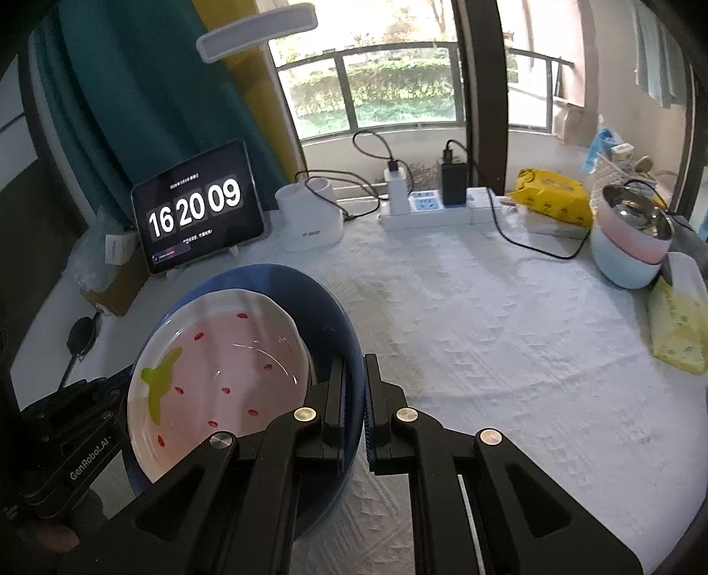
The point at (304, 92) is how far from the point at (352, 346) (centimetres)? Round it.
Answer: ~198 cm.
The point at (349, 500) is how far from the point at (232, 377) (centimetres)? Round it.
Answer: ~13 cm.
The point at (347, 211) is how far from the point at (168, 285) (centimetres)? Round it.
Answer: ~34 cm.
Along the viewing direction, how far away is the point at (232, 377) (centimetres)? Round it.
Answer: ~17 cm.
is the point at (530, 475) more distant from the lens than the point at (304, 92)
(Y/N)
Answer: N.
